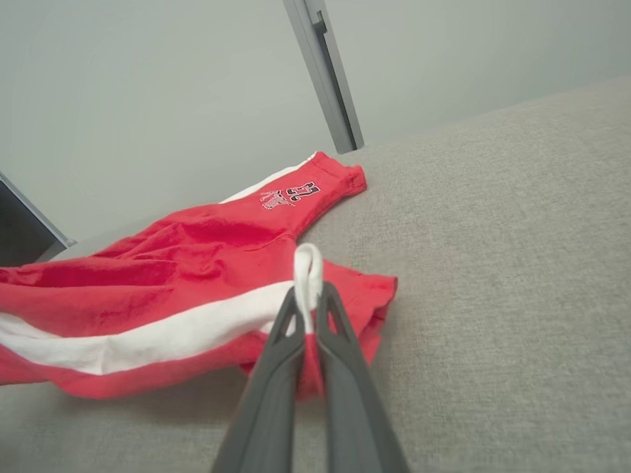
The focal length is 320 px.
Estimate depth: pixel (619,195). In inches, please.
The camera is 7.7 in from pixel (619,195).
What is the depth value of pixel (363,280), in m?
0.179 m from the camera.
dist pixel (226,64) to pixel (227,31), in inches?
The distance is about 2.3 in.
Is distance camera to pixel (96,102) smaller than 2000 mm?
Yes
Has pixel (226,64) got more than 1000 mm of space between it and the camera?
No
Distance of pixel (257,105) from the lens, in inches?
Somewhere near 28.7 in.
